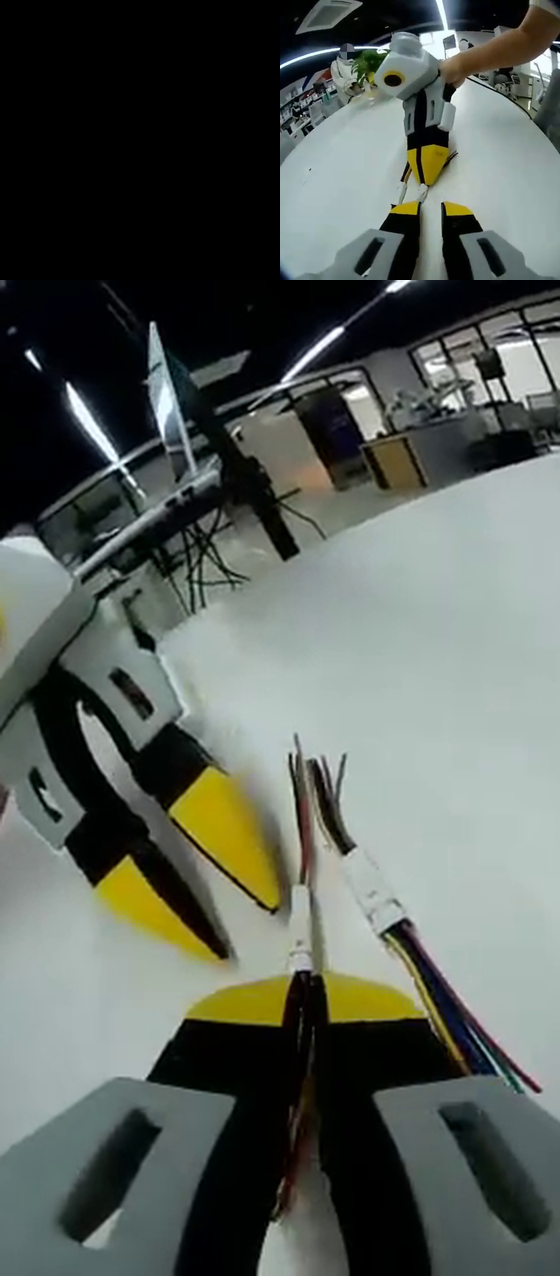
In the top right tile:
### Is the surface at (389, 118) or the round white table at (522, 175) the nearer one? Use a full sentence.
The surface at (389, 118) and the round white table at (522, 175) differ in depth, and the closer of them is the round white table at (522, 175).

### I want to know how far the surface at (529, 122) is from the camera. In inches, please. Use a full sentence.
In this image, the depth of the surface at (529, 122) is roughly 8.4in.

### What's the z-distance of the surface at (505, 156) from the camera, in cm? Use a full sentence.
The surface at (505, 156) sits 15.5cm from the camera.

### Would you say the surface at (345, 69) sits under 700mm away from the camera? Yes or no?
No.

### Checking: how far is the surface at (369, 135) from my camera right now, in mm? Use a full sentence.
The distance between the lens and the surface at (369, 135) is 311mm.

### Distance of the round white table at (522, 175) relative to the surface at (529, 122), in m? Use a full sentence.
The 3D distance between the surface at (529, 122) and the round white table at (522, 175) comes to 0.192m.

